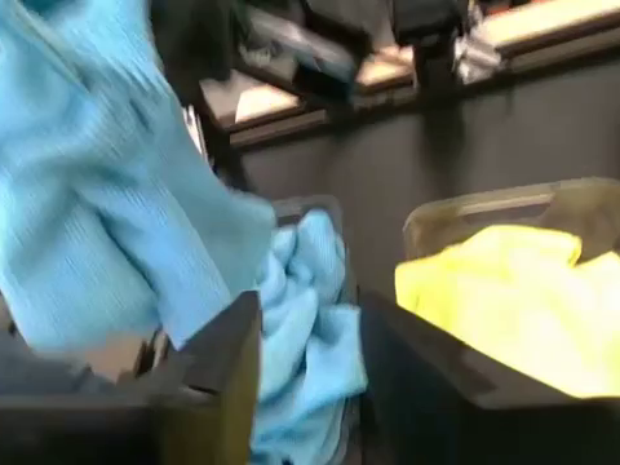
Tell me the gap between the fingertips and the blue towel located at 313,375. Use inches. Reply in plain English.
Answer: From the end effector fingertips to the blue towel located at 313,375 it is 8.6 in.
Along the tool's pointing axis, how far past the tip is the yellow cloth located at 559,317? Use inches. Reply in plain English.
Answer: Along where the gripper points, the separation between its tips and the yellow cloth is 5.6 in.
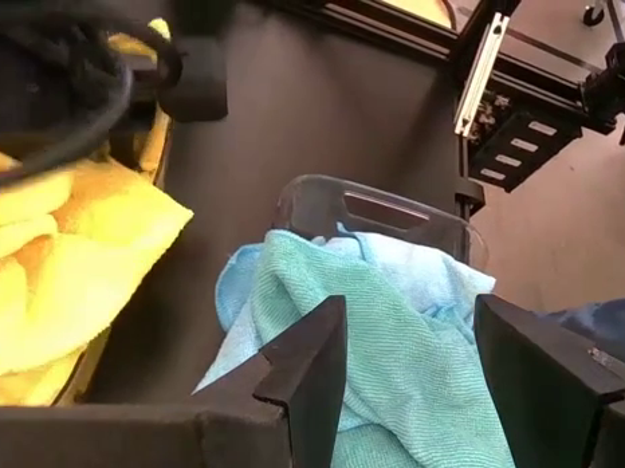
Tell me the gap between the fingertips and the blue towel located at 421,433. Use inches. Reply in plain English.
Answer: From the end effector fingertips to the blue towel located at 421,433 it is 5.3 in.
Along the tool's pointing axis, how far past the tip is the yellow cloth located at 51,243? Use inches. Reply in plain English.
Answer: Along where the gripper points, the separation between its tips and the yellow cloth located at 51,243 is 3.8 in.
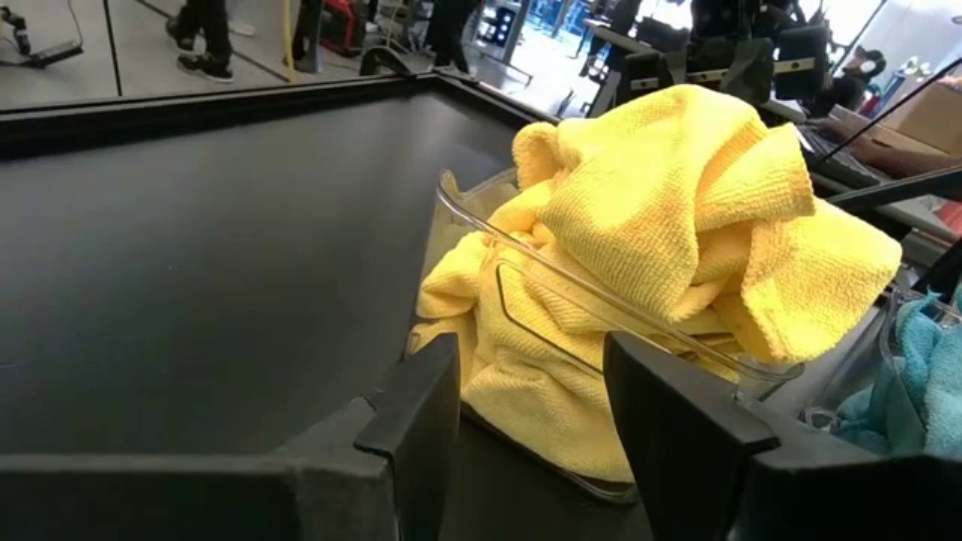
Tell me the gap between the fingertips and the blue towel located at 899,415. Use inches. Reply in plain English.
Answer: From the end effector fingertips to the blue towel located at 899,415 it is 8.2 in.
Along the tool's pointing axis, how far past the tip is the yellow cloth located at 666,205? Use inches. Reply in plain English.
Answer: Along where the gripper points, the separation between its tips and the yellow cloth is 3.3 in.
